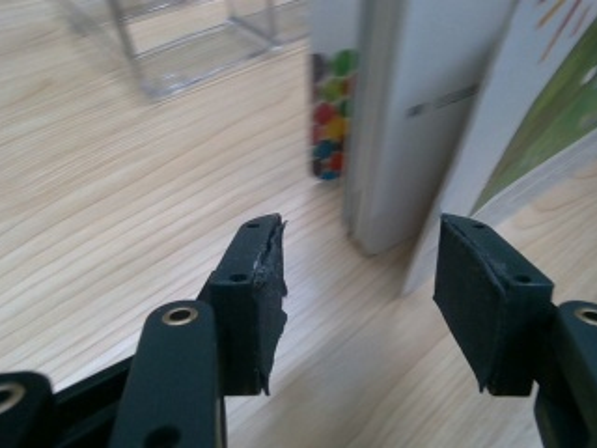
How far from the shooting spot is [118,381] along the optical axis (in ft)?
0.205

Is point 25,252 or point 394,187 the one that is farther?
point 25,252

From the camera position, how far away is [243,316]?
72 millimetres

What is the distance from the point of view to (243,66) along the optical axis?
235 millimetres

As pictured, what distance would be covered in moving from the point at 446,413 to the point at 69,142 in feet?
0.626

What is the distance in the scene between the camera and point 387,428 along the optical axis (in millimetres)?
110

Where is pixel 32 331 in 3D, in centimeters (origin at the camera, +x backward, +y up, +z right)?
(-13.2, -3.4, -8.4)

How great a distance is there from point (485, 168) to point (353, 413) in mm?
78

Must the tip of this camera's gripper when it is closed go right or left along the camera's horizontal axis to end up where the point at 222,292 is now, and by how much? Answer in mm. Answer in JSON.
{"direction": "left", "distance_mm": 29}

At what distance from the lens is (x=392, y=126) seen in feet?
0.339

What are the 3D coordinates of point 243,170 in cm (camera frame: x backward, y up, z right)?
(-17.8, 2.3, -2.4)

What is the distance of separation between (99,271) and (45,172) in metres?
0.064

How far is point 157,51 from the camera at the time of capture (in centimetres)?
24.4

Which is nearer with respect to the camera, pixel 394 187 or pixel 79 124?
pixel 394 187

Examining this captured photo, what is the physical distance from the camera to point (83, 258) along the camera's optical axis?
0.150m

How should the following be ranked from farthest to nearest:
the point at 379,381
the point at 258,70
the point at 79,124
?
the point at 258,70
the point at 79,124
the point at 379,381

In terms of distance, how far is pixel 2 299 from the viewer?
14.0 cm

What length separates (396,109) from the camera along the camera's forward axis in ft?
0.327

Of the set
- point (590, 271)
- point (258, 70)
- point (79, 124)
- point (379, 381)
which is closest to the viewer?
point (379, 381)

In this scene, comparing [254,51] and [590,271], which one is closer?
[590,271]

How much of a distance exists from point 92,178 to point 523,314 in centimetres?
17.1

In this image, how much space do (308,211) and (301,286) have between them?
3.4 centimetres

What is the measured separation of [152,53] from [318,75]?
149 mm

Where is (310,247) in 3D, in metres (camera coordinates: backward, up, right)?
(-0.150, -0.009, 0.005)

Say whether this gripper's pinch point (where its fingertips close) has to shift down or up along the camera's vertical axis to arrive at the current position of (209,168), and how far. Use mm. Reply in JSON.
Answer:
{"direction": "up", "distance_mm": 32}

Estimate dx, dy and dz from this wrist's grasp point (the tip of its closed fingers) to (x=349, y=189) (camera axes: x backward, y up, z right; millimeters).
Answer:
(-23, 19, 1)

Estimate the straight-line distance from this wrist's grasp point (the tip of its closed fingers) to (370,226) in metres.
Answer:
0.023
